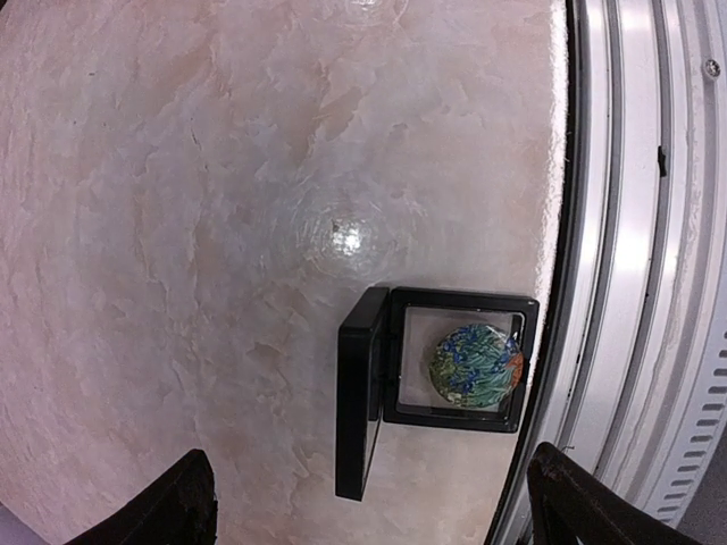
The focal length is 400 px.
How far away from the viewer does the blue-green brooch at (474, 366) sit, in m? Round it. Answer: 0.18m.
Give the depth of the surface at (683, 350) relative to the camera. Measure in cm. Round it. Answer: 16cm.
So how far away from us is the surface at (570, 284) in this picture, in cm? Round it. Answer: 17cm.
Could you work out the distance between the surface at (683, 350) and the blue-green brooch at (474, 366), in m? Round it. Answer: 0.12m.
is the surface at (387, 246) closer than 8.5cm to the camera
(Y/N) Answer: N.
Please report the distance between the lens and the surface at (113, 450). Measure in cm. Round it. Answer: 26cm.
